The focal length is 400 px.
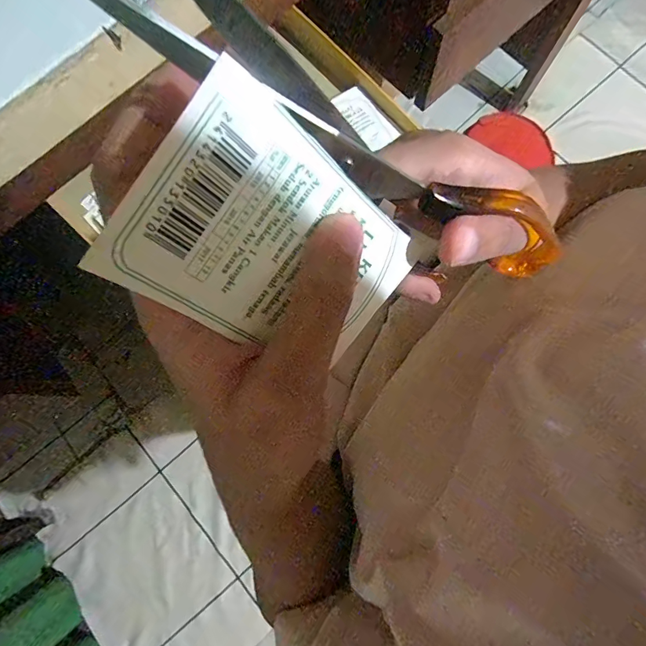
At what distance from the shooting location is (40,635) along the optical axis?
30.67 inches

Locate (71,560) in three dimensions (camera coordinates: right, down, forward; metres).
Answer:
(-0.538, 0.508, 0.846)

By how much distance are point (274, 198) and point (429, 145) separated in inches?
2.88

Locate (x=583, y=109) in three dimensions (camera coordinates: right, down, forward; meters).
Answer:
(0.682, -0.558, 1.037)

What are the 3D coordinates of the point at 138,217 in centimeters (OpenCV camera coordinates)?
(-4.2, -2.4, 9.0)

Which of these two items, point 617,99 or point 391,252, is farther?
point 617,99

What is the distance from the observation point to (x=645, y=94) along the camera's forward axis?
102.8 cm

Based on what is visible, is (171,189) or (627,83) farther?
(627,83)

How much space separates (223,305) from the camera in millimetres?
110

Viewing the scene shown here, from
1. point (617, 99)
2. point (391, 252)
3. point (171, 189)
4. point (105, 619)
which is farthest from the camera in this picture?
point (617, 99)

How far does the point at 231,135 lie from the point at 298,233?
0.101ft

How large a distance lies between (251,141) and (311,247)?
0.106 ft

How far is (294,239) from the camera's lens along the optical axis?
0.113 m

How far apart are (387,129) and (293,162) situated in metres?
0.310

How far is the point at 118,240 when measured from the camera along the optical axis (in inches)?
3.53

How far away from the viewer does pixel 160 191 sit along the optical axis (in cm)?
9.1

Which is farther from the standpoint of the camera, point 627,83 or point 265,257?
point 627,83

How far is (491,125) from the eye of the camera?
61.4 cm

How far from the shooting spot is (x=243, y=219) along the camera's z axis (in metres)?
0.103

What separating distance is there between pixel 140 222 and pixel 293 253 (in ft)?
0.136

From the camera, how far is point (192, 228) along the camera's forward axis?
9.7 centimetres

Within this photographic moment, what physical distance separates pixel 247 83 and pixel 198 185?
2.6cm

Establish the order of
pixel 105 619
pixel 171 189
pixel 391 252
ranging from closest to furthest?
pixel 171 189 → pixel 391 252 → pixel 105 619
